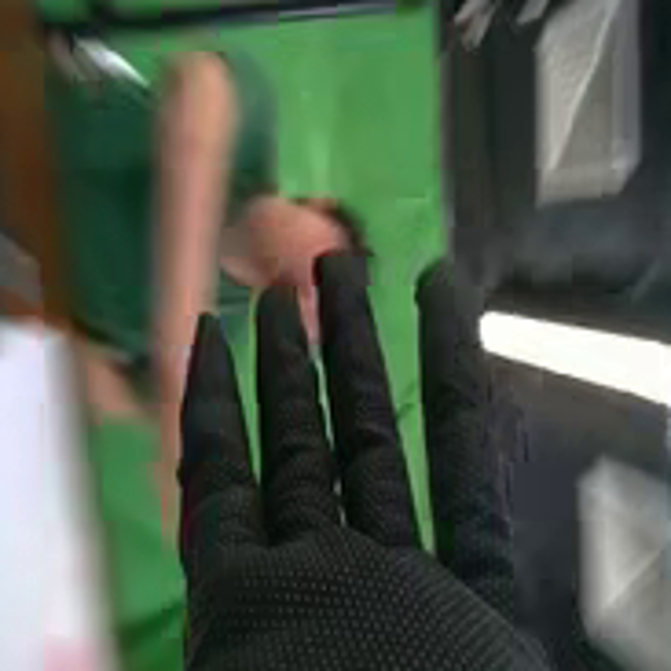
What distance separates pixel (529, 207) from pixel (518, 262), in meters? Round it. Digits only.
0.23
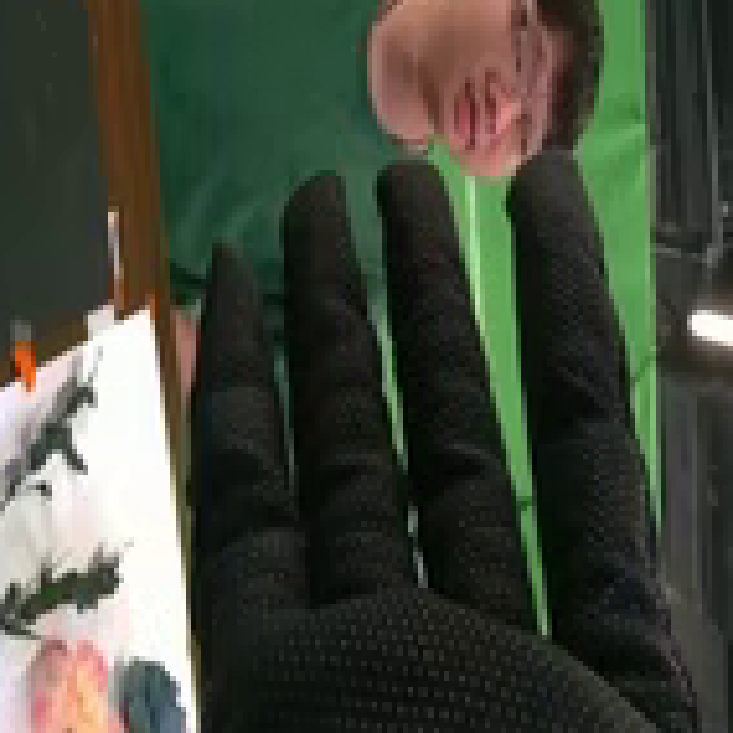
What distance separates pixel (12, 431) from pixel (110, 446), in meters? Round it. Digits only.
0.11
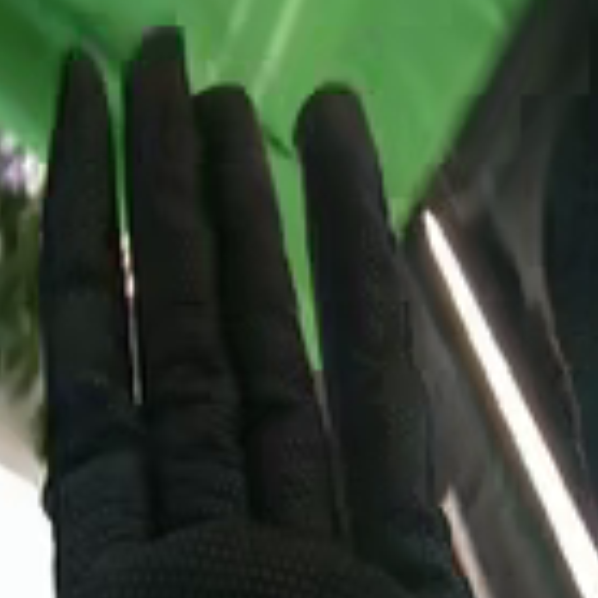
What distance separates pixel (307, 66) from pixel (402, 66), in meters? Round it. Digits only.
0.31
